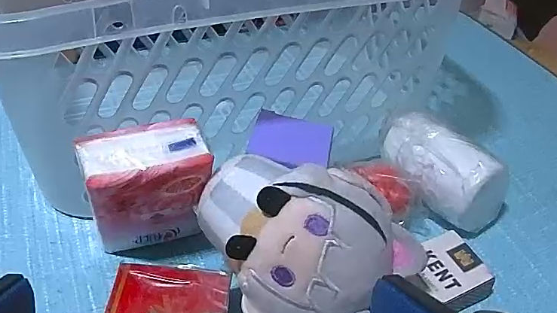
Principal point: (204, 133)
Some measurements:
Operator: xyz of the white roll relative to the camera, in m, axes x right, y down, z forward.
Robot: [0.123, 0.008, 0.269]
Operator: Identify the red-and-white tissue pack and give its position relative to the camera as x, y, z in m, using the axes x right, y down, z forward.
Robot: [-0.023, 0.013, 0.232]
